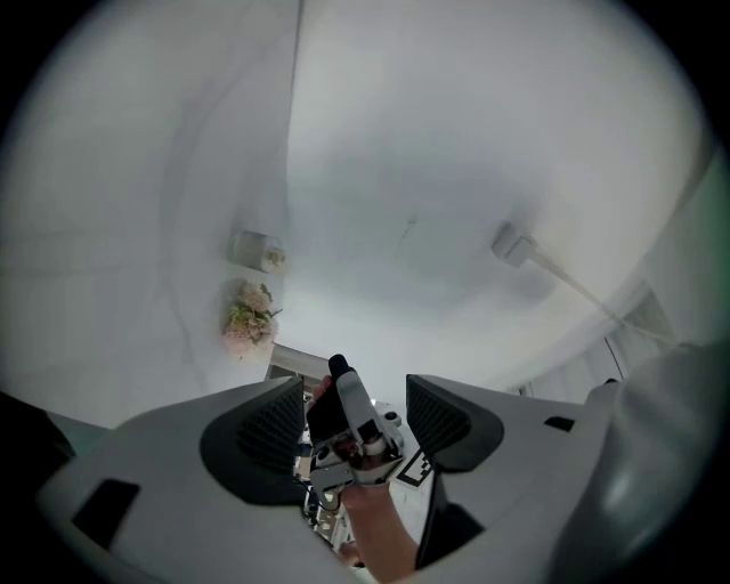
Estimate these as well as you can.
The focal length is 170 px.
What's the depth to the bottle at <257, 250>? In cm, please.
around 25.1 cm
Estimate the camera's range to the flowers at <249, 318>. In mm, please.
around 297 mm
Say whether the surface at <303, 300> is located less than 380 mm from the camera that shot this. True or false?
false
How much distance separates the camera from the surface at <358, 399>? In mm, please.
around 154 mm
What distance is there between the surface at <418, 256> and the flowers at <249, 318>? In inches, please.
around 16.6 in
